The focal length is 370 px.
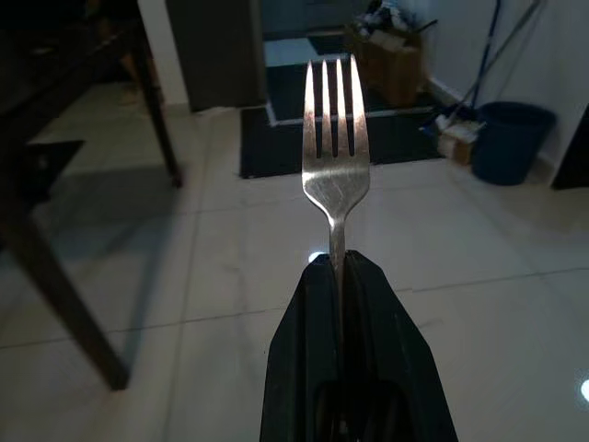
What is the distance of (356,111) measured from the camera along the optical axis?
5.31 inches

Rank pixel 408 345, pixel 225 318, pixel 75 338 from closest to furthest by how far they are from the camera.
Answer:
1. pixel 408 345
2. pixel 75 338
3. pixel 225 318

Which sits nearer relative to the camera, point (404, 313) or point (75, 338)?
point (404, 313)

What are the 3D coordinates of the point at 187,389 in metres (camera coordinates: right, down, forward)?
(-0.260, 0.416, 0.893)

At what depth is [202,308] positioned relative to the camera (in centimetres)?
107.9

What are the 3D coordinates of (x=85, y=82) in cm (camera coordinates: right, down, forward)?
(-49.9, -31.6, 88.5)

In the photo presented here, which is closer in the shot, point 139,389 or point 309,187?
point 309,187

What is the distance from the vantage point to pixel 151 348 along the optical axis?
987 millimetres

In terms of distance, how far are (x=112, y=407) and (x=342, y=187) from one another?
99.1 cm

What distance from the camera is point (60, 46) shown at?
38.91 inches

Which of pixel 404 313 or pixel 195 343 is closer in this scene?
pixel 404 313

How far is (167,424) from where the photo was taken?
0.838 m

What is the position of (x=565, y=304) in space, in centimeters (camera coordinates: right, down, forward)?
(72.8, 23.9, 101.3)

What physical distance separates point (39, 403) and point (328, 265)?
3.633 feet

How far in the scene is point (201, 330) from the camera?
1.019 metres

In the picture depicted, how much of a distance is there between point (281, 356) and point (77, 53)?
3.579 feet

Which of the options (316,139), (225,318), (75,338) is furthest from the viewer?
(225,318)

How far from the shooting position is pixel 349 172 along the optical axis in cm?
12.3

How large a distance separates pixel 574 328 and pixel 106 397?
3.858 ft

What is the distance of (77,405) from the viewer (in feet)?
2.912

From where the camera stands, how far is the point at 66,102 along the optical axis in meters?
0.820

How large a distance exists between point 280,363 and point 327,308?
0.015 metres
